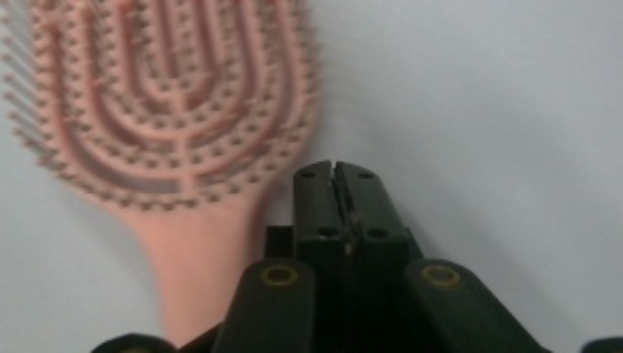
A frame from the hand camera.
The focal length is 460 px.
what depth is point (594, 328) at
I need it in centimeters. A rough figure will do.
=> About 12 cm
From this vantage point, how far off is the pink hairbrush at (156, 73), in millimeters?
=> About 115 mm
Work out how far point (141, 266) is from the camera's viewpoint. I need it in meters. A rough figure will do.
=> About 0.11 m
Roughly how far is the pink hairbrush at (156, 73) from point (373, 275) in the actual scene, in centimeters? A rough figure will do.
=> About 8 cm
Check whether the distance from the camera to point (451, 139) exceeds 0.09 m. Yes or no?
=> Yes
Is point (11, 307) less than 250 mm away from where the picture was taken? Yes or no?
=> Yes
